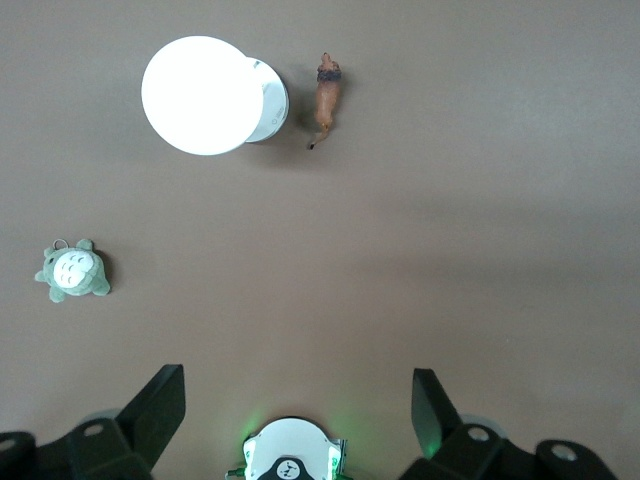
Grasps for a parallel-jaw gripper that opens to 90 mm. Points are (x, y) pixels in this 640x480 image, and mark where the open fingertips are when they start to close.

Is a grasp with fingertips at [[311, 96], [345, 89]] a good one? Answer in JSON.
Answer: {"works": true}

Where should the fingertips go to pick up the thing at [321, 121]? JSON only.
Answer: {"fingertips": [[309, 91], [345, 97]]}

